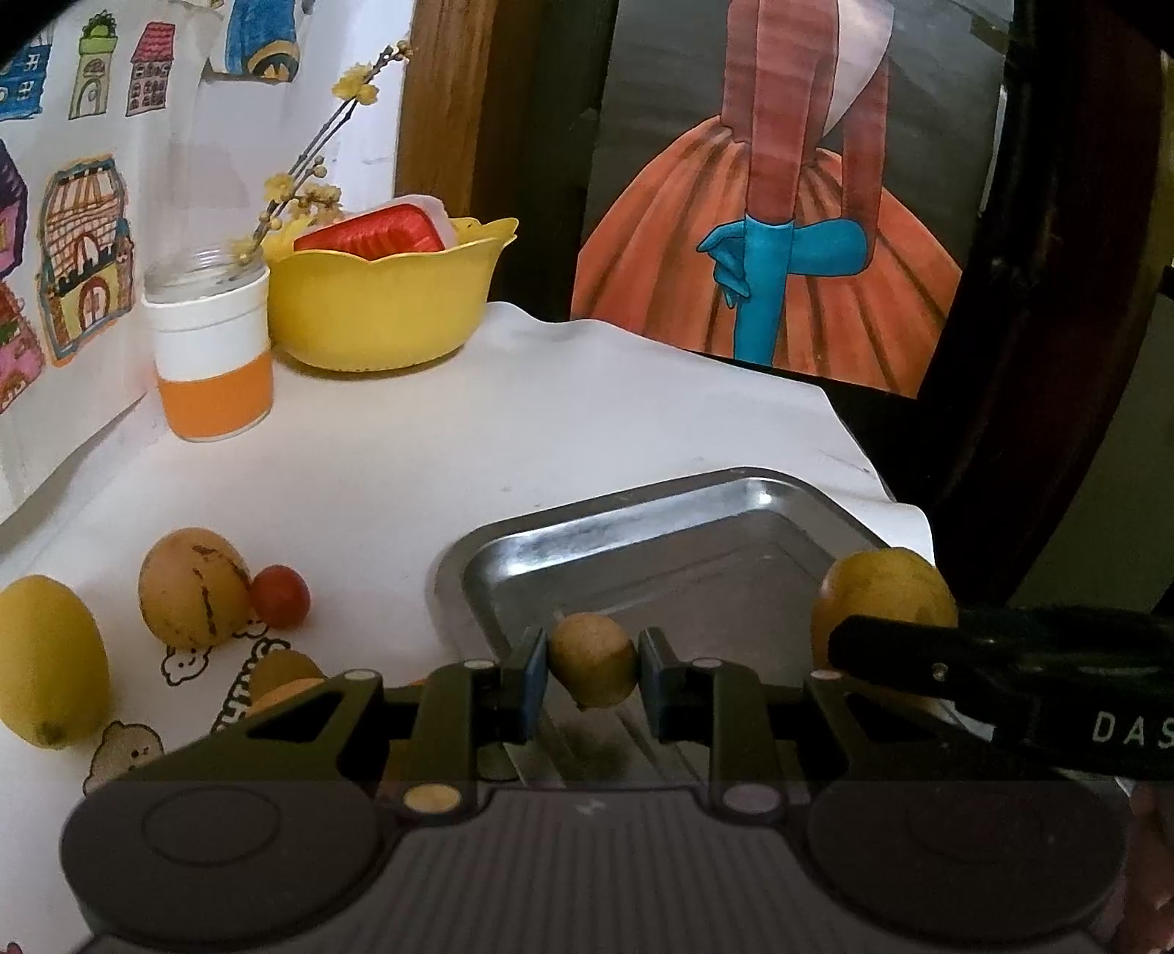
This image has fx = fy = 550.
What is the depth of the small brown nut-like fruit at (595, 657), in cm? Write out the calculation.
Physical size: about 2.1 cm
Opposite edges: (563, 684), (625, 633)
Size in the image = sqrt((625 - 563)^2 + (684 - 633)^2) = 80 px
Distance = focal length * physical size / size in the image = 550 * 2.1 / 80 = 14.4 cm
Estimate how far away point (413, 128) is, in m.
0.395
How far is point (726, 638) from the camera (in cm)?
20.9
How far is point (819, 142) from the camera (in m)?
0.565
